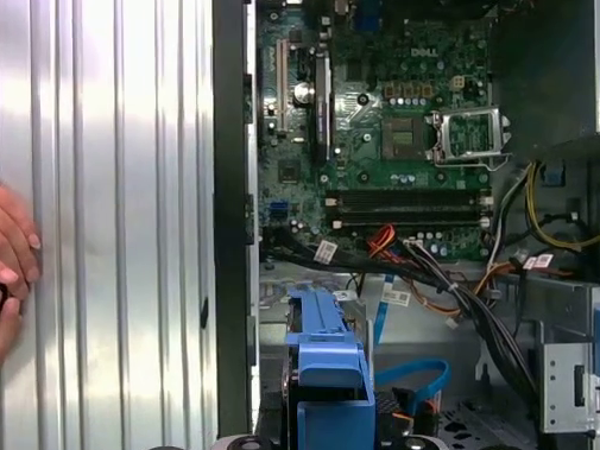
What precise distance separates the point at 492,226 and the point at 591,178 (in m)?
0.12

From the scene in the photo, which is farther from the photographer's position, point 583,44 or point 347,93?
point 347,93

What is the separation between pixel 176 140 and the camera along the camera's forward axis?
18.15 inches

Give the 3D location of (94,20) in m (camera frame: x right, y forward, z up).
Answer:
(-0.200, 0.457, 0.199)

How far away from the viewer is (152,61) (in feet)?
1.51

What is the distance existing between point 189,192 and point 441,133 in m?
0.25

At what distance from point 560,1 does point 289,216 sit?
0.917 ft

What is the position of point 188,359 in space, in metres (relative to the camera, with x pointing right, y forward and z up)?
(-0.110, 0.461, -0.132)

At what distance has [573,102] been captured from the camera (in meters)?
0.35

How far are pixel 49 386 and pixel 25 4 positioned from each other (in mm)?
372

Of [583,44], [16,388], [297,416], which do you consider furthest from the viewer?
[16,388]

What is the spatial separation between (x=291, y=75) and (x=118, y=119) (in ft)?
0.57

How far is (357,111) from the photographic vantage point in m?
0.45

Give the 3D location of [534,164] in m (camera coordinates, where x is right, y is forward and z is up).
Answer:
(0.223, 0.452, 0.058)

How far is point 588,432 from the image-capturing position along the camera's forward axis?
1.044ft

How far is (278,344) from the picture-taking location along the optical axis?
46.0cm

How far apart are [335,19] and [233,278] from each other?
289mm

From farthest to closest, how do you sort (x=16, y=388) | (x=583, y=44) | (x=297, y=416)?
1. (x=16, y=388)
2. (x=583, y=44)
3. (x=297, y=416)

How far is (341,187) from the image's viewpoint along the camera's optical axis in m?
0.45

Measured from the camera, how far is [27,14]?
1.484 feet

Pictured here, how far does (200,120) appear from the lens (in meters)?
0.47

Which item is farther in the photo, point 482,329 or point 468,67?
point 468,67
